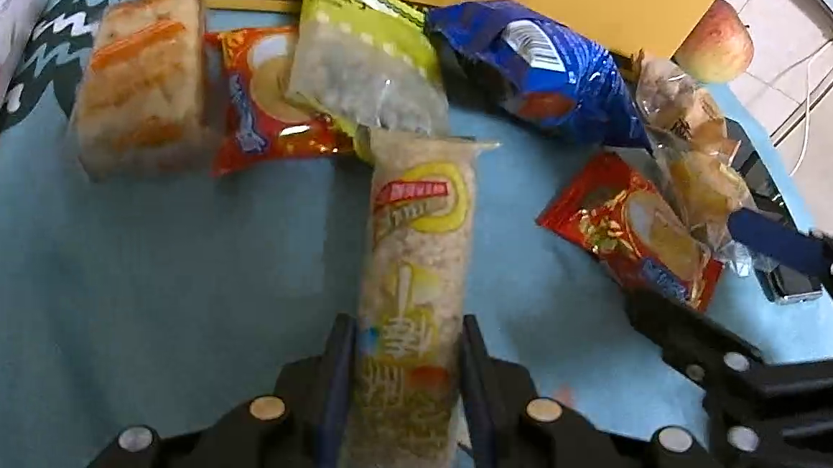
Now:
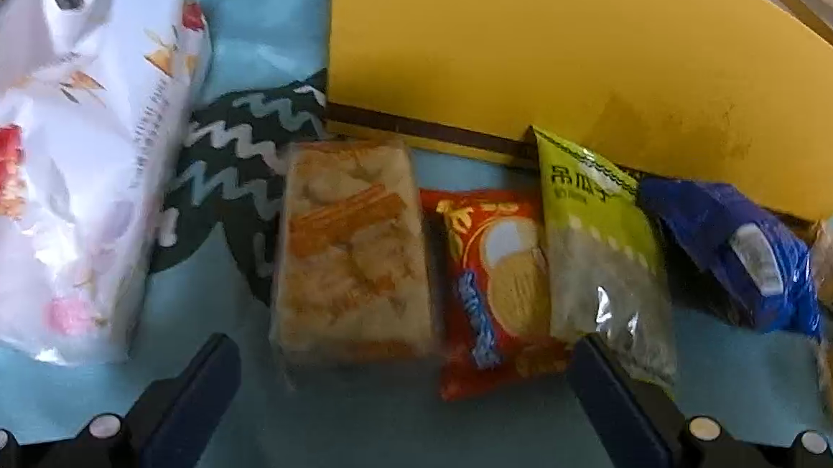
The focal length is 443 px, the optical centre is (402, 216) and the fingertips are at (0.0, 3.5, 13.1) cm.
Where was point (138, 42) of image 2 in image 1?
out of view
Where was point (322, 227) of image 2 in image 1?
[117, 51]
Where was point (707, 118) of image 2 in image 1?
out of view
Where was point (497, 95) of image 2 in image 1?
out of view
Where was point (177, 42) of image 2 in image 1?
out of view
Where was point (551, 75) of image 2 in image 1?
out of view
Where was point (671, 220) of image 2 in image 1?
[448, 32]
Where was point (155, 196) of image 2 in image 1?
[3, 67]
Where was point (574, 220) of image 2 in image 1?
[321, 15]
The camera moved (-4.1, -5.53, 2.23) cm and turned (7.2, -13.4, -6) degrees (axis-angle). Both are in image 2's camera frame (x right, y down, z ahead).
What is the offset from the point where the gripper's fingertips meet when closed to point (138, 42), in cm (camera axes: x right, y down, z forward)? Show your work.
Same point in image 1: out of view, so can't triangulate
Depth by eye ≈ 14.2 cm
Right of the camera ≈ -10.4 cm
Down from the camera ≈ -6.8 cm
From the fingertips = (right, down, depth) - fingertips = (-10.4, -6.8, 14.2) - (0.0, 3.5, 13.1) = (-10.4, -10.3, 1.1) cm
Would the fingertips close on that exact spot? no
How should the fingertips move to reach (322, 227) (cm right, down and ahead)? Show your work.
Same point in image 1: (117, 51)
Lens distortion: too large to triangulate
Depth by eye ≈ 13.7 cm
Right of the camera = (x - centre x) * depth / focal length = (322 - 402) * 13.7 / 443 = -2.5 cm
Down from the camera = (y - centre y) * depth / focal length = (227 - 216) * 13.7 / 443 = 0.3 cm
From the fingertips = (right, down, depth) - fingertips = (-2.5, 0.3, 13.7) - (0.0, 3.5, 13.1) = (-2.5, -3.2, 0.6) cm
Would the fingertips close on that exact spot? no
